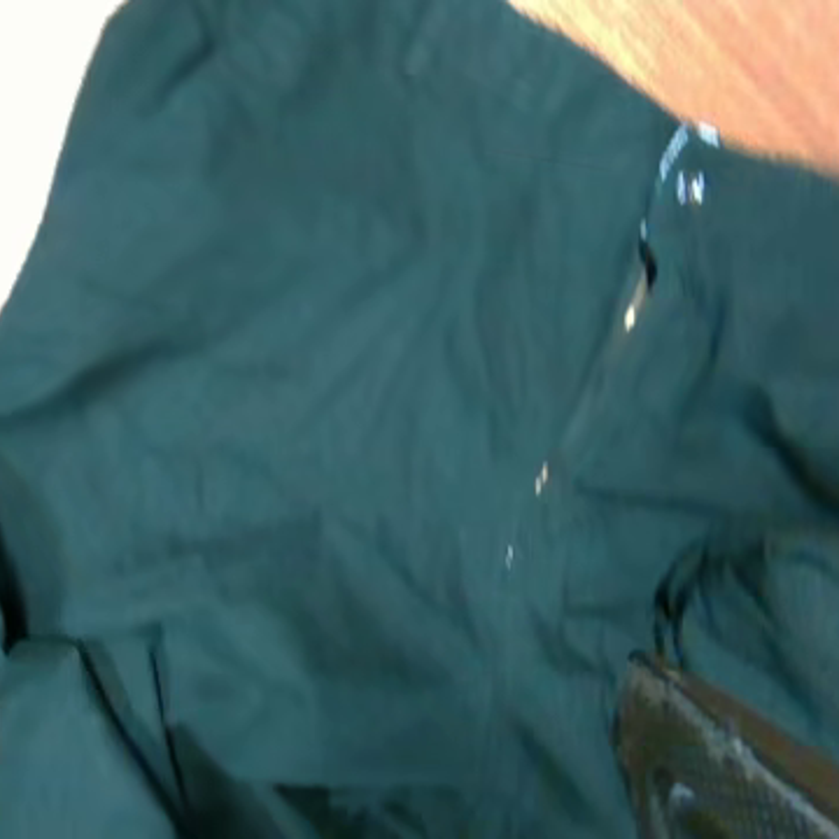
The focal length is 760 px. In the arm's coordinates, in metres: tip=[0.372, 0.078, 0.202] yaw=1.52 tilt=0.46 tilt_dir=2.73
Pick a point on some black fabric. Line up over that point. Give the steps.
Black fabric: pixel (348, 464)
Where the gripper would land: (219, 491)
Offset right in the picture: about 0.052 m
Offset up in the picture: about 0.010 m
Picture right, in the arm's axes = (cos(yaw), sin(yaw)) = (cos(1.52), sin(1.52)) = (0.051, 0.999)
Picture up, in the arm's axes = (-sin(yaw), cos(yaw)) = (-0.999, 0.051)
Move = offset right * picture right + offset up * picture up = 0.052 * (0.051, 0.999) + 0.010 * (-0.999, 0.051) = (-0.007, 0.052) m
New position = tip + move = (0.372, 0.078) + (-0.007, 0.052) = (0.365, 0.130) m
Distance to move = sqrt((-0.007)^2 + 0.052^2) = 0.052 m
Lined up before moving (within 0.02 m)? 0.052 >= 0.02, so no
